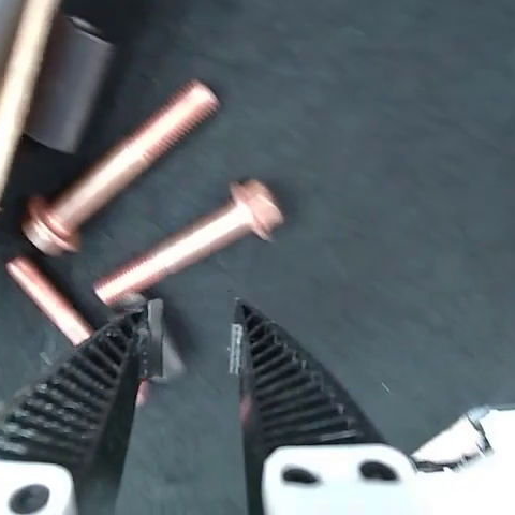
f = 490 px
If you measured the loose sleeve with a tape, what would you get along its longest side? 0.037 meters
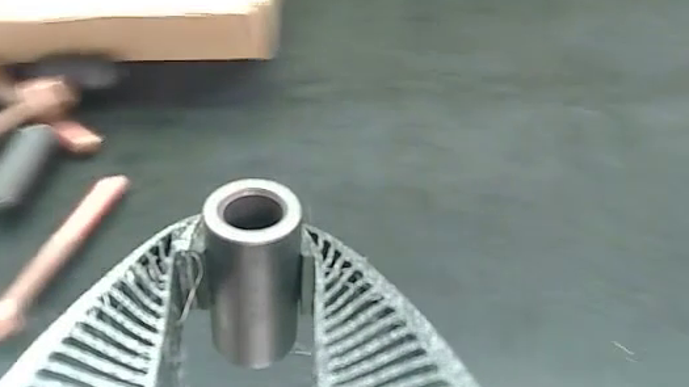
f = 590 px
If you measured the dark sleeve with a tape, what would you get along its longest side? 0.042 meters
